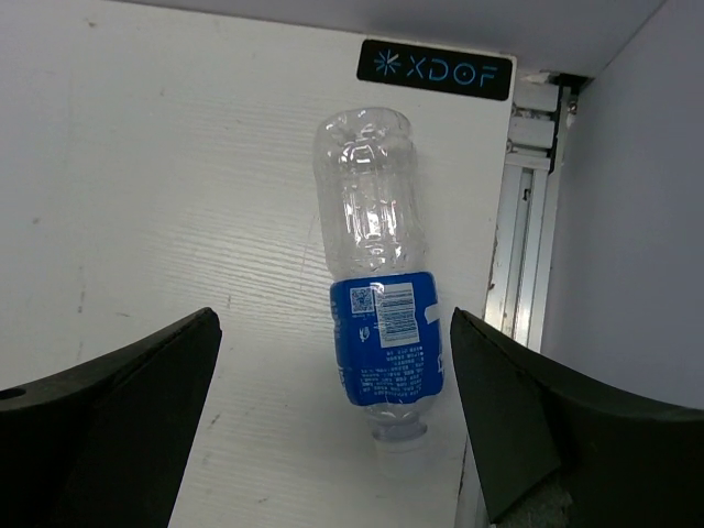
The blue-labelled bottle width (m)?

Around 0.058 meters

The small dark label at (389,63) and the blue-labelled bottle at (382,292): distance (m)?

Around 0.184 meters

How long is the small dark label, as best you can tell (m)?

Around 0.110 meters

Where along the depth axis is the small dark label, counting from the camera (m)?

Around 0.314 meters

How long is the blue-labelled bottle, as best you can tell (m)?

Around 0.230 meters

